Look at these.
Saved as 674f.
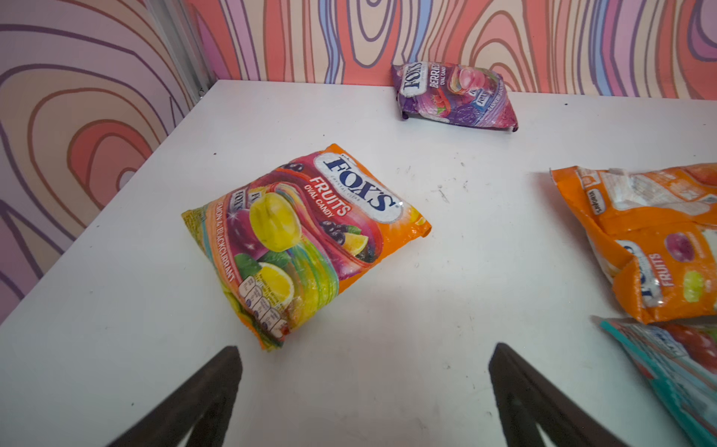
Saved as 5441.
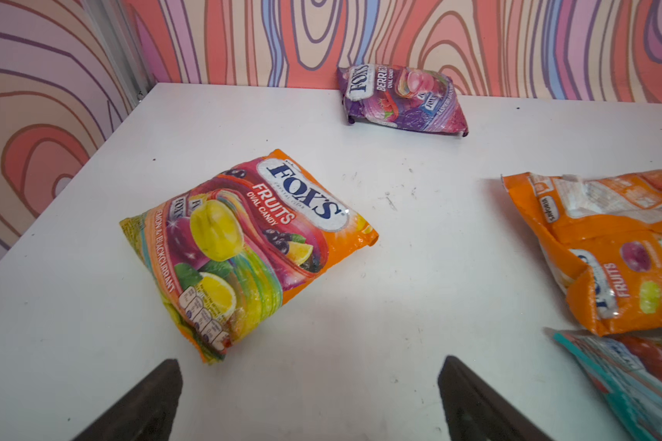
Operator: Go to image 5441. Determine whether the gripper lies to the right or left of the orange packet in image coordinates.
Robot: left
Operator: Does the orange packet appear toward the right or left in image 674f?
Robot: right
